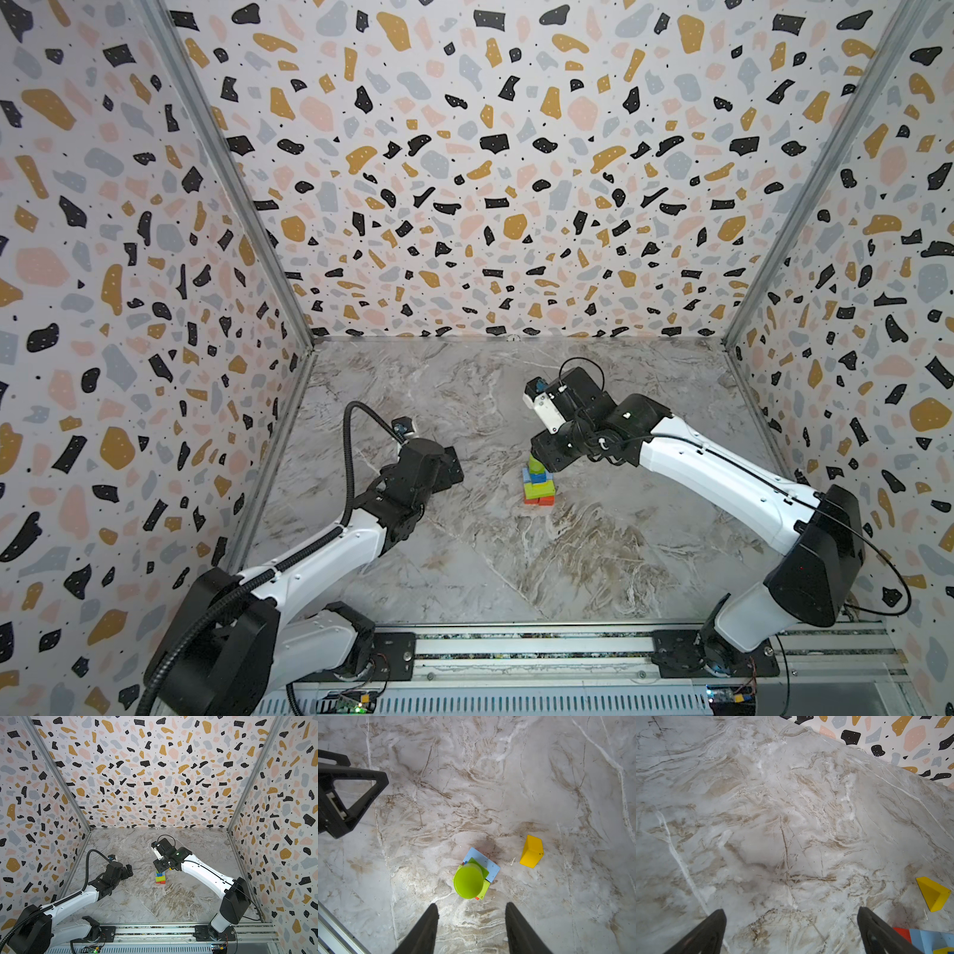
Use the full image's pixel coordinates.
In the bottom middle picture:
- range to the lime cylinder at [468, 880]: 13 cm.
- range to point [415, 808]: 29 cm.
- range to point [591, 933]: 26 cm.
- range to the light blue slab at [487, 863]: 23 cm.
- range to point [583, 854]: 27 cm.
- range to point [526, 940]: 6 cm.
